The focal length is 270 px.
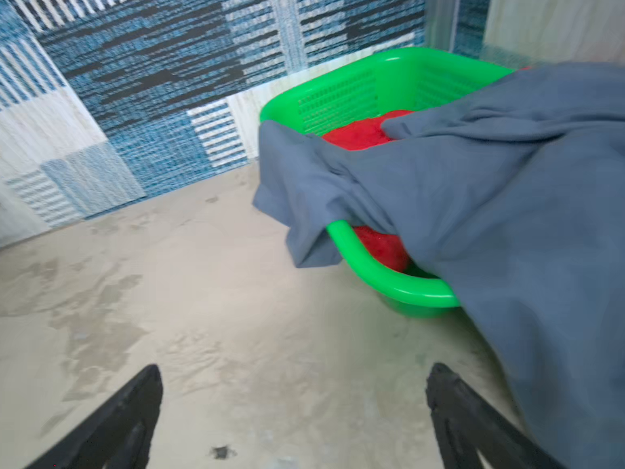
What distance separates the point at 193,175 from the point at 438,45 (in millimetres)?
477

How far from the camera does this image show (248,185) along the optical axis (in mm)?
447

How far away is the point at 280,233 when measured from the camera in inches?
14.15

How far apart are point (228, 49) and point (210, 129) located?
0.12m

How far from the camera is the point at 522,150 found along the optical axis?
0.726 feet

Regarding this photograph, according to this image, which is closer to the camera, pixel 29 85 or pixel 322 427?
pixel 322 427

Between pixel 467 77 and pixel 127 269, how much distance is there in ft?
1.68

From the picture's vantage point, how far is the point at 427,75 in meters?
0.41

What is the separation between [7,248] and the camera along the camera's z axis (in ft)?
1.56

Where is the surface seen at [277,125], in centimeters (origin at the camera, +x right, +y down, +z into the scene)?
(-4.6, -12.9, 34.0)

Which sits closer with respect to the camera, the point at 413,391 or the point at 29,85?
the point at 413,391

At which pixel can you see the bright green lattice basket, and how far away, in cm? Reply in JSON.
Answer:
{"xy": [335, 100], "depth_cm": 43.9}

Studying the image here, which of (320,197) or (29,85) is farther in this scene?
(29,85)

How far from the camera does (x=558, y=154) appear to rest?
0.579ft

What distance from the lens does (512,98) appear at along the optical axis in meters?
0.26

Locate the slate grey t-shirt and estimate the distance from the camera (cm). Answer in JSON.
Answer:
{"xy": [541, 200], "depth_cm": 16.5}

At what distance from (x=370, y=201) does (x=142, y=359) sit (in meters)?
0.28

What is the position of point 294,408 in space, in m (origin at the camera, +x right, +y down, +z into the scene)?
(-0.016, 0.134, 0.225)

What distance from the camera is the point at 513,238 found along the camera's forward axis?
16.0cm
